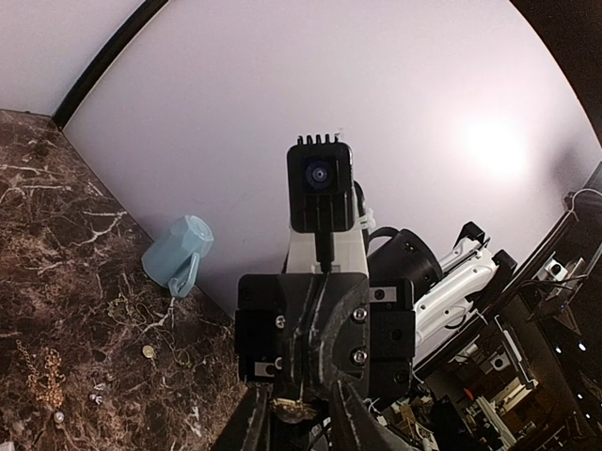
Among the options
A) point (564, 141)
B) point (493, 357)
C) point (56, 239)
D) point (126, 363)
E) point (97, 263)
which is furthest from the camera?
point (493, 357)

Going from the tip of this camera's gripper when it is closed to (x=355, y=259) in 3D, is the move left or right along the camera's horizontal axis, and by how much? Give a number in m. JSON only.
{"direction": "right", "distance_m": 0.035}

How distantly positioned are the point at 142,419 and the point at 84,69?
0.700 meters

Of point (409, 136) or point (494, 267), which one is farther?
point (409, 136)

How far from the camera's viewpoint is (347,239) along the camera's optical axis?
193 millimetres

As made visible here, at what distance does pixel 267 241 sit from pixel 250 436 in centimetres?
57.2

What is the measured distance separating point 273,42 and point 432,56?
0.325m

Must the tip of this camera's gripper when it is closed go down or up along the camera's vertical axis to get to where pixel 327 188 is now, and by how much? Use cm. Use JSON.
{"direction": "up", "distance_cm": 7.5}

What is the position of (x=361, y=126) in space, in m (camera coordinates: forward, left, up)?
(0.590, -0.132, 0.193)

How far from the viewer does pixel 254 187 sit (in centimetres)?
62.1

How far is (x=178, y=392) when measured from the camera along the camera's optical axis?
34.3 cm

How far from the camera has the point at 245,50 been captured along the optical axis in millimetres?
576

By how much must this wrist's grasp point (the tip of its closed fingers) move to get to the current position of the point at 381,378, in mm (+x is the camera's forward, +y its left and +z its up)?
(62, -45, -26)

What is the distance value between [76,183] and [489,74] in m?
0.843

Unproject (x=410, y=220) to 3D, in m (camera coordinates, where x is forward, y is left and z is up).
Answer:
(0.614, -0.234, 0.013)

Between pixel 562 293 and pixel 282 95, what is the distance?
73.4 centimetres

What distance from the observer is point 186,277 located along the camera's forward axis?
1.549 feet

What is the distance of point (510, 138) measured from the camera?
22.50 inches

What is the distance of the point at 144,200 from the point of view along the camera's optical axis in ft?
2.089

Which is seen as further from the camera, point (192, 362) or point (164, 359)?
point (192, 362)

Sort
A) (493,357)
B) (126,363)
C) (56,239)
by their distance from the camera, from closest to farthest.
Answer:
(126,363) < (56,239) < (493,357)

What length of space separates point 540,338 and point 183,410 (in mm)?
5519

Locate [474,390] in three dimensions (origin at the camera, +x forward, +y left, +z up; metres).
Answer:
(3.890, -2.725, -2.455)

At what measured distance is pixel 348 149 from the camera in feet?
0.548

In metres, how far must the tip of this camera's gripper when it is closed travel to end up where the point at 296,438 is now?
0.408

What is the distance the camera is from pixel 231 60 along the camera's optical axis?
582mm

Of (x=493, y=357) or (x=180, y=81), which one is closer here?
(x=180, y=81)
